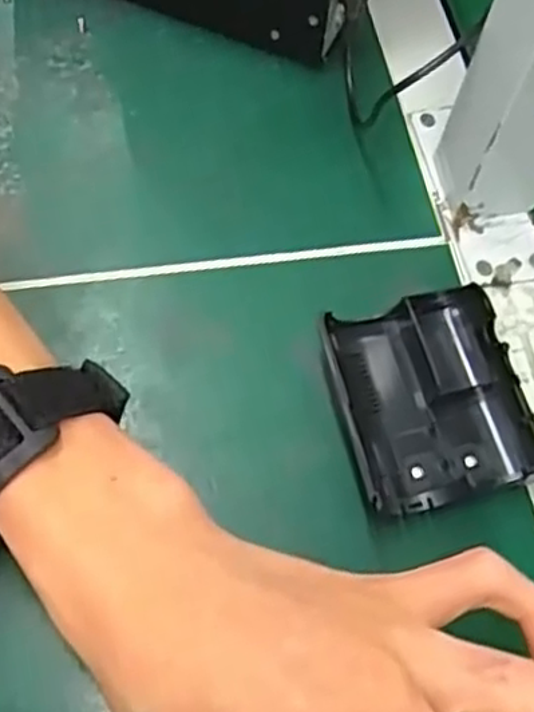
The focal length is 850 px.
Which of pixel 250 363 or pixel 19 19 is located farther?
pixel 19 19

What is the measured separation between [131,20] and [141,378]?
199 millimetres

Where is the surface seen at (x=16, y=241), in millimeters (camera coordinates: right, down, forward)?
(-109, -50, 364)

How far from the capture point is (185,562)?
25.7 cm

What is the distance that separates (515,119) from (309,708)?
221 mm

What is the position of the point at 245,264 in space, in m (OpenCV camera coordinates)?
(-0.010, -0.041, 0.370)

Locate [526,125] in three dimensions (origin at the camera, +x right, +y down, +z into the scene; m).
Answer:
(0.100, -0.090, 0.327)

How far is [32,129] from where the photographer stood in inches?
15.46

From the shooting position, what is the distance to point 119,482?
27.3 centimetres

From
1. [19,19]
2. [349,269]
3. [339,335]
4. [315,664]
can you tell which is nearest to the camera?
[315,664]

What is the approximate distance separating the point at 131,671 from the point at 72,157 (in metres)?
0.238

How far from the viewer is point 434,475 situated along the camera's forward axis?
12.71 inches

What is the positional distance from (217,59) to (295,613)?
11.14 inches

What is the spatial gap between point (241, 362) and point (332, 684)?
0.149m

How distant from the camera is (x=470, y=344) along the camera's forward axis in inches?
13.67

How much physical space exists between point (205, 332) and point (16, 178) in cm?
11.7

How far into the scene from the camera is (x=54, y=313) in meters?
0.352

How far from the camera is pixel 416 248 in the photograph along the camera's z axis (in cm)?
37.8

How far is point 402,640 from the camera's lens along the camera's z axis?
0.801 ft

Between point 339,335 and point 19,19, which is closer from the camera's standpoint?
point 339,335

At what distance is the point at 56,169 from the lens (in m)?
0.386

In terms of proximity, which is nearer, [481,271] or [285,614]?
[285,614]

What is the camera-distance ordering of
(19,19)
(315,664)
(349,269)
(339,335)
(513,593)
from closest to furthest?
(315,664) < (513,593) < (339,335) < (349,269) < (19,19)
